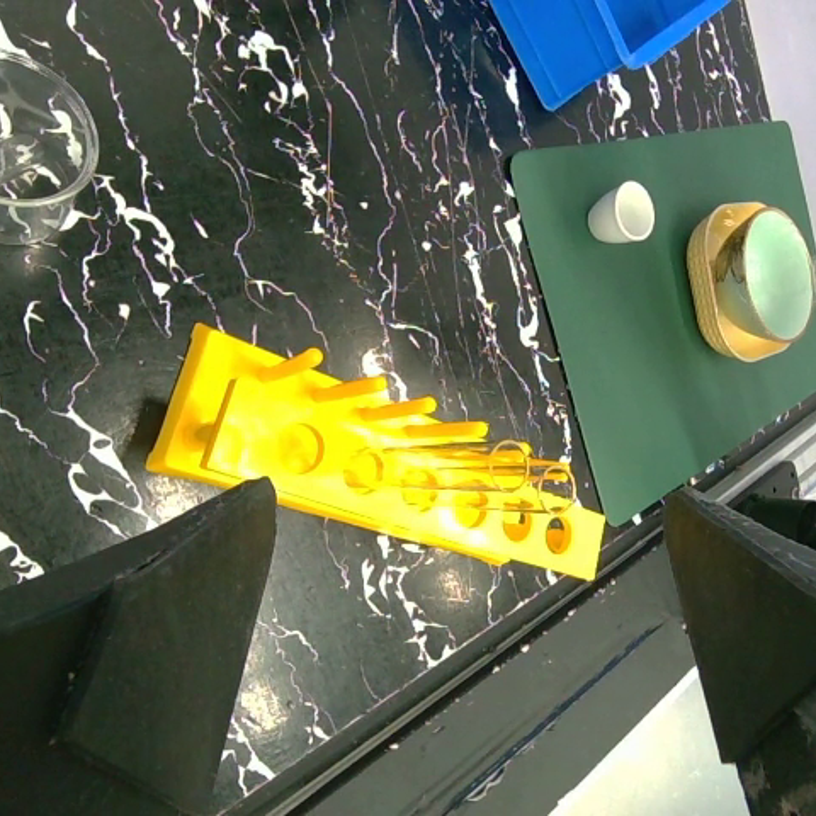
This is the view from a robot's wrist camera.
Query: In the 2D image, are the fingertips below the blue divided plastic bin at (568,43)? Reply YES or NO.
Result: YES
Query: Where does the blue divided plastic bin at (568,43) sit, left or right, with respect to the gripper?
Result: Right
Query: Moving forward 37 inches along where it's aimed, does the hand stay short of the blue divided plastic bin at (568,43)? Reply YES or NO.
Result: NO
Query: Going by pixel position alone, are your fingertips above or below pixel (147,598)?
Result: Above
